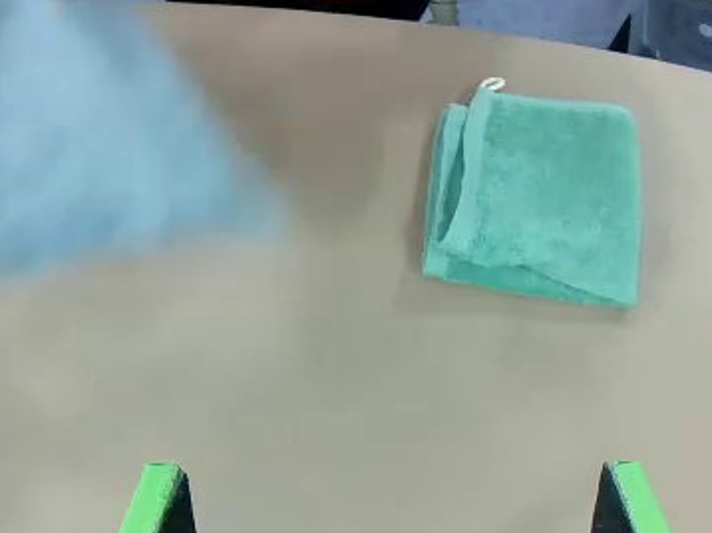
To back away from the green towel near (537,195), should the gripper move toward the right or left side of the image?
left
If you pull the green towel near (537,195) toward the centre of the photo, on which side of it are you, left or right?
left
